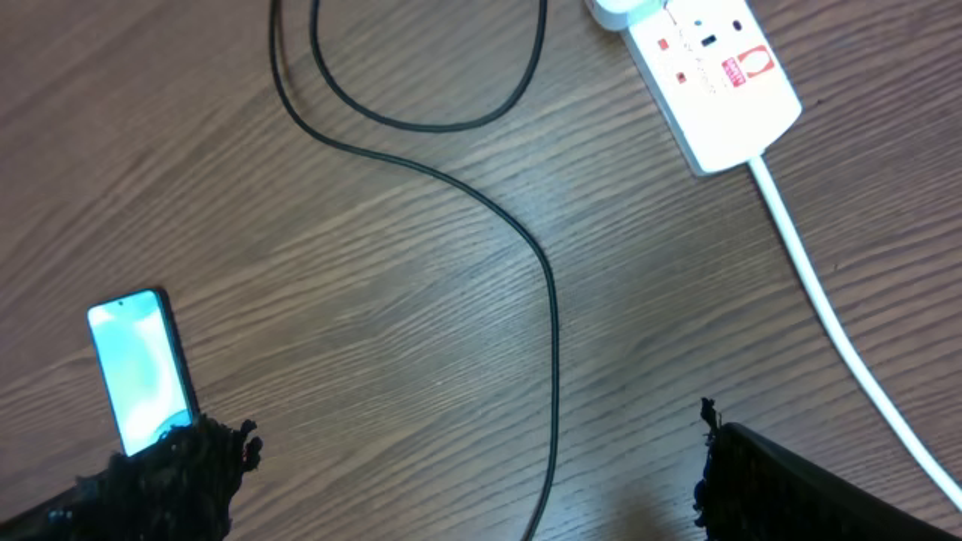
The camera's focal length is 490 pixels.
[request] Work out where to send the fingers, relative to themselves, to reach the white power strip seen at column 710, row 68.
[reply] 13.3 centimeters to the right, then 6.0 centimeters up, then 23.2 centimeters forward
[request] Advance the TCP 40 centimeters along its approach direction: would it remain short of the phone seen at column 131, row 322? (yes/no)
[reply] No
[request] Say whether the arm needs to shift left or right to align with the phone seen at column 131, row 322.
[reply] Left
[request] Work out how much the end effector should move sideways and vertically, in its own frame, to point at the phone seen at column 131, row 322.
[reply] 28.2 centimeters to the left, then 13.1 centimeters down
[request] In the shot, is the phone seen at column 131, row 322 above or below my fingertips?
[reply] Above
